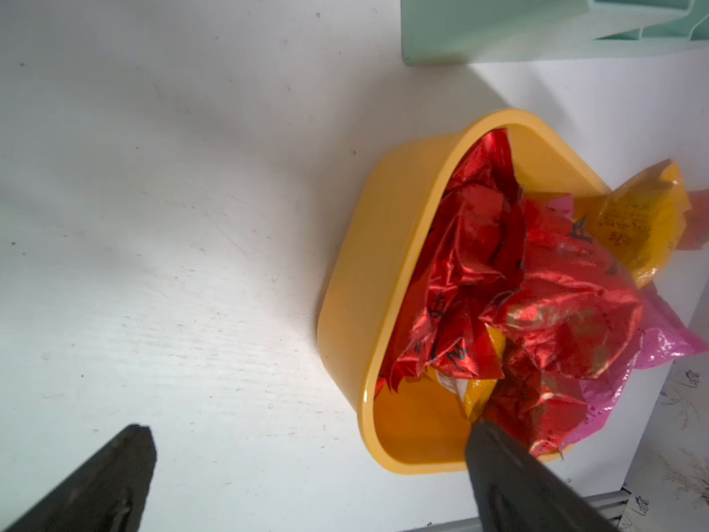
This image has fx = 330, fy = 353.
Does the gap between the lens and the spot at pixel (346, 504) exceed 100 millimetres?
yes
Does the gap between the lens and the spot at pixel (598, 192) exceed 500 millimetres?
no
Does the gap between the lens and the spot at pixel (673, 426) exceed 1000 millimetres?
no
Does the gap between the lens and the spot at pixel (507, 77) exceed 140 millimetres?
yes
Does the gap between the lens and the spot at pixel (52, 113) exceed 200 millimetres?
no
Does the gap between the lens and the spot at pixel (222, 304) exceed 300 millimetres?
no
